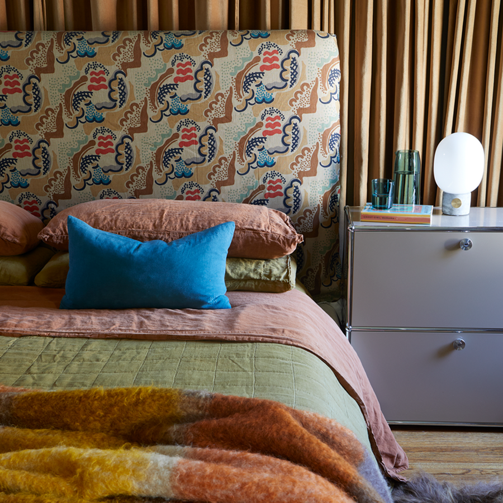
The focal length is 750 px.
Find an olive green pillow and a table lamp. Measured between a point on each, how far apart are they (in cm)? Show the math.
Olive green pillow: pixel (233, 274), depth ≈ 239.5 cm
Table lamp: pixel (458, 171), depth ≈ 254.1 cm
Offset in the image plane ≈ 83.0 cm
Depth offset = 254.1 - 239.5 = 14.6 cm
Total distance = √(offset in the image plane² + depth offset²) = √(83.0² + 14.6²) = 84.3 cm
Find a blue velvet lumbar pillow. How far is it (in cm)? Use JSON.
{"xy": [146, 269], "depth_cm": 217.6}
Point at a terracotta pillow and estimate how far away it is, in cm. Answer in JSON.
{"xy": [181, 223], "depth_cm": 238.0}
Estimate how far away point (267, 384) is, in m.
1.833
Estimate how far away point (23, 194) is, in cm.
279.9
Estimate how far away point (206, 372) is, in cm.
187.1
